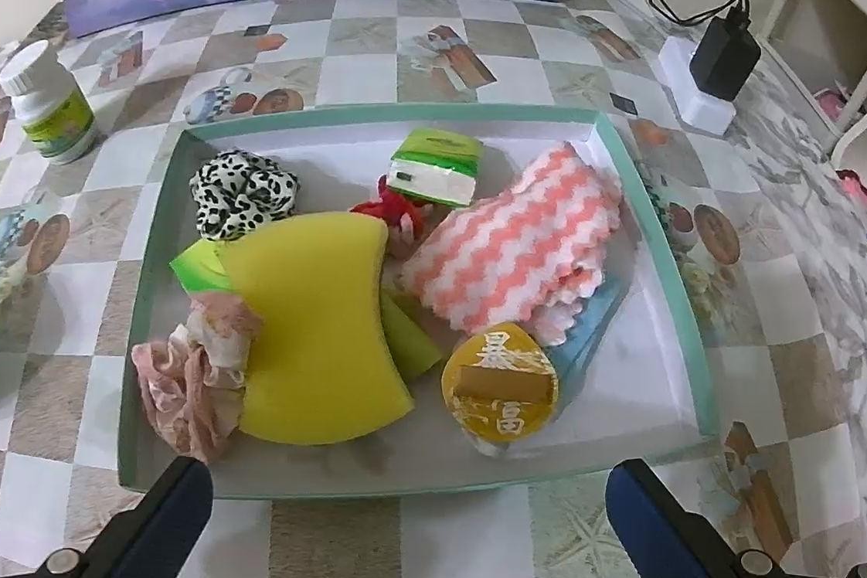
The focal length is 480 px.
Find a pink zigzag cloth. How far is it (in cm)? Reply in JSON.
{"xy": [513, 249], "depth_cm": 21.3}
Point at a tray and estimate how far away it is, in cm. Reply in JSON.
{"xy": [150, 318], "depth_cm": 23.3}
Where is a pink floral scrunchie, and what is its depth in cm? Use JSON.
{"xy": [196, 372], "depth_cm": 19.0}
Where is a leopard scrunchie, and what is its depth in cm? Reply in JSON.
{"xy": [243, 191], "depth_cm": 23.5}
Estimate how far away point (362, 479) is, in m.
0.21
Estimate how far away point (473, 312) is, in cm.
21.9
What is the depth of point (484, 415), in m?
0.20
